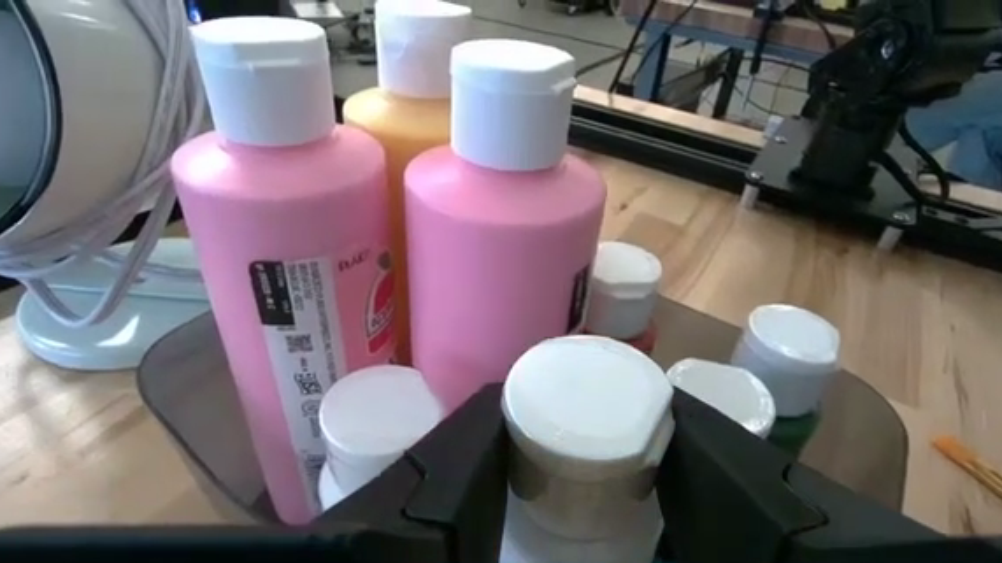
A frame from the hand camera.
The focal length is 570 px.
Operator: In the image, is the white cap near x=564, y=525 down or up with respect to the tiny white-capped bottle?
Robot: Down
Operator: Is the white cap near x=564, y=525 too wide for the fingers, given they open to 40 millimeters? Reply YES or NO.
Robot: NO
